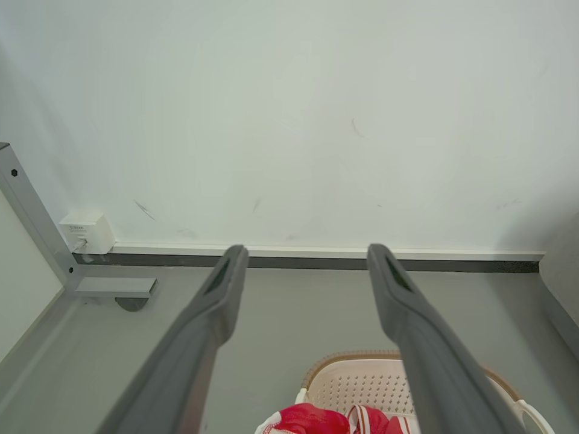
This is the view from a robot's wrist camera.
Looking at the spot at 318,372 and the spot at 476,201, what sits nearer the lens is the spot at 318,372.
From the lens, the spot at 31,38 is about 51.5 cm away.
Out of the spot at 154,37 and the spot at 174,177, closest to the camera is the spot at 154,37.
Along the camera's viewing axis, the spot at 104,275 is 75.0 cm out.
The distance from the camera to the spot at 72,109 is 58.2 cm.
